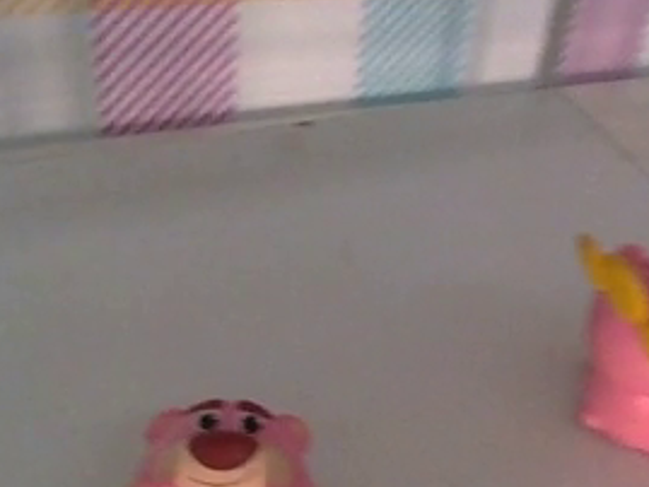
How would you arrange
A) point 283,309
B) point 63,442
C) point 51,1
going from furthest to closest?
point 51,1, point 283,309, point 63,442

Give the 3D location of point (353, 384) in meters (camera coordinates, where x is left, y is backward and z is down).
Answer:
(-0.009, -0.265, 0.040)

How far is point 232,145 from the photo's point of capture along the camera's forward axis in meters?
0.349

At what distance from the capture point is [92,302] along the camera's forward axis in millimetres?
283

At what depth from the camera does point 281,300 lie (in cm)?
29.0

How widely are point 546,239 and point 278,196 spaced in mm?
93

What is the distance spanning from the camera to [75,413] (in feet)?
0.826

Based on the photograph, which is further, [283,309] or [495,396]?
[283,309]

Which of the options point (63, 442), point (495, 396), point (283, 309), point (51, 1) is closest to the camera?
point (63, 442)

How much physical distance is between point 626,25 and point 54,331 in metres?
0.611

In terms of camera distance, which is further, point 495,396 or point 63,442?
point 495,396

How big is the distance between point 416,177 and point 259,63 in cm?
33.0

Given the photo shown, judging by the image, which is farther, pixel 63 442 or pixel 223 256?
pixel 223 256

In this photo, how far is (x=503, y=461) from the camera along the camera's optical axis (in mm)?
247

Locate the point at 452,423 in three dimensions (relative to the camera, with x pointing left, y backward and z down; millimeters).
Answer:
(-35, -257, 50)

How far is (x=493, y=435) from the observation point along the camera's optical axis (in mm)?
254

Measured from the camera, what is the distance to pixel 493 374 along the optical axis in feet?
0.893

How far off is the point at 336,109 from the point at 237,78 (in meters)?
0.081

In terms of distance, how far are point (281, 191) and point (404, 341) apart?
78 millimetres

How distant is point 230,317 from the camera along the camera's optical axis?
0.926 feet

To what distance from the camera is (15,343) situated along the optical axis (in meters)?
0.268

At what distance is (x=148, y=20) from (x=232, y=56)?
0.197 feet

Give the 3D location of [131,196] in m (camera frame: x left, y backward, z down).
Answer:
(0.061, -0.322, -0.015)
